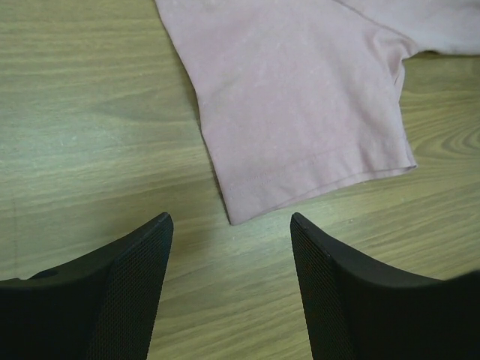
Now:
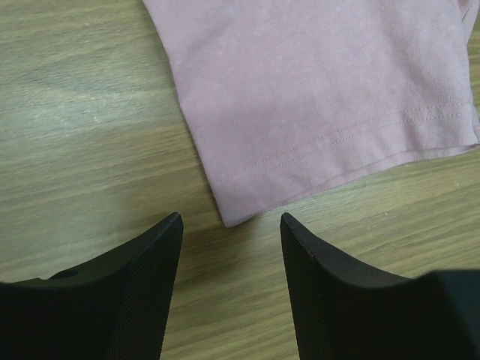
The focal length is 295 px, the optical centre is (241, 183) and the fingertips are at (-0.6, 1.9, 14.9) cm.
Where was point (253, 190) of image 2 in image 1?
[253, 197]
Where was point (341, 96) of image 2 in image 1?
[315, 130]
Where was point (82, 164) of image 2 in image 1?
[127, 173]
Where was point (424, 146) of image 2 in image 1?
[375, 168]
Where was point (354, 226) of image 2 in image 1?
[327, 229]
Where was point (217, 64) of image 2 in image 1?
[229, 105]
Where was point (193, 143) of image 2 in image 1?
[210, 160]
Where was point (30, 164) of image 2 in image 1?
[89, 171]
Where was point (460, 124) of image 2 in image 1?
[398, 152]
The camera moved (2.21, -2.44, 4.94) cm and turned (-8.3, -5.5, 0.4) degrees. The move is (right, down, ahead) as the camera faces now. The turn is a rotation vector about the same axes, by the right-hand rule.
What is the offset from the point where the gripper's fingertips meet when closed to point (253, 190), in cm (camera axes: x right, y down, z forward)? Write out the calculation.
Same point in image 1: (253, 197)
Lens distortion: small
Corrected for the turn = (253, 197) rotated by (8.3, 5.5, -0.4) degrees = (282, 154)
Parallax in y = 154 - 190 = -36 px
Pixels from centre = 154 - 183 = -29 px
Depth = (focal length · move down - pixels from centre · move ahead) / parallax = (295 · (-2.44) - (-29) · 4.94) / (-36) = (-719.8 - (-143.26)) / (-36) = -576.54 / (-36) = 16.0 cm
Right of the camera = (x - centre x) · depth / focal length = (253 - 241) · 16.0 / 295 = 0.7 cm
Down from the camera = (y - centre y) · depth / focal length = (190 - 183) · 16.0 / 295 = 0.4 cm
Offset = (right, down, depth) - fingertips = (0.7, 0.4, 16.0) - (-0.6, 1.9, 14.9) = (1.3, -1.5, 1.1) cm
Would the fingertips close on that exact spot? no
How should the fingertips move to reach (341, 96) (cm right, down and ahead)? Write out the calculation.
Same point in image 1: (315, 130)
Lens distortion: small, but the point shifts too little to triangulate reliably
Depth by eye ≈ 16.5 cm
Right of the camera = (x - centre x) · depth / focal length = (341 - 241) · 16.5 / 295 = 5.6 cm
Down from the camera = (y - centre y) · depth / focal length = (96 - 183) · 16.5 / 295 = -4.9 cm
Offset = (right, down, depth) - fingertips = (5.6, -4.9, 16.5) - (-0.6, 1.9, 14.9) = (6.2, -6.8, 1.6) cm
Would the fingertips close on that exact spot? no
